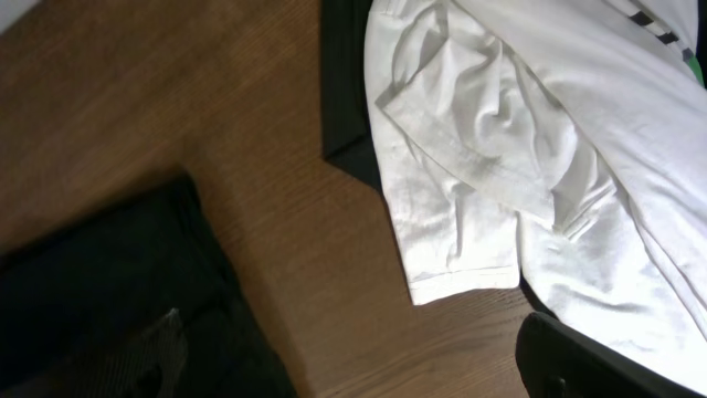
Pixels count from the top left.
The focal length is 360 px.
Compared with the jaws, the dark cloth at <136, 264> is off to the left.
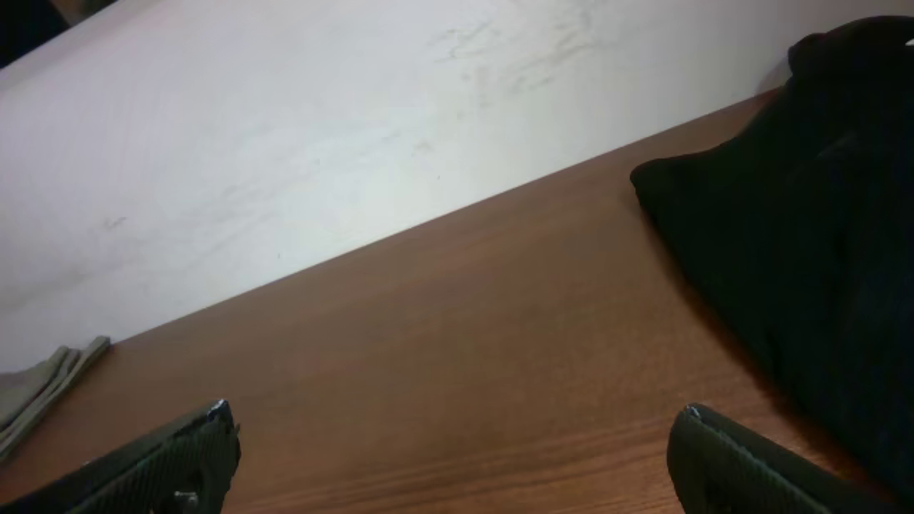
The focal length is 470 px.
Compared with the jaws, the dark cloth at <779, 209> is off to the right.
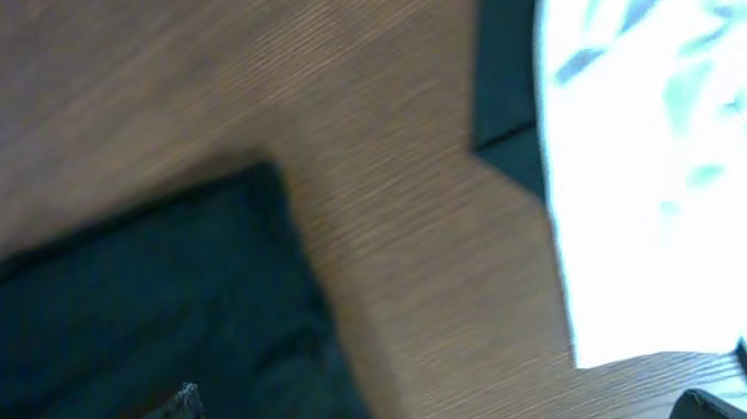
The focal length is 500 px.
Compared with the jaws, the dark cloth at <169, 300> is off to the left.
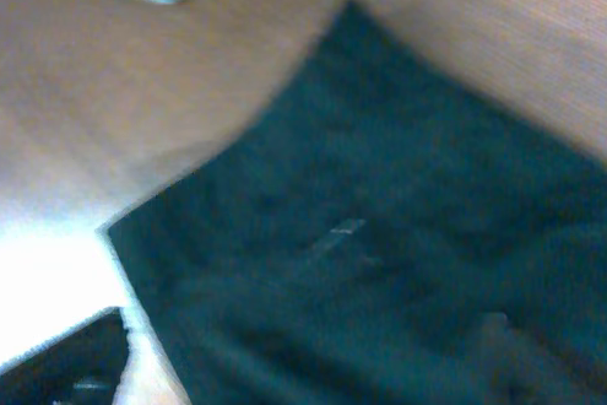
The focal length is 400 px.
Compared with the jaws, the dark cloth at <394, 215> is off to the right.
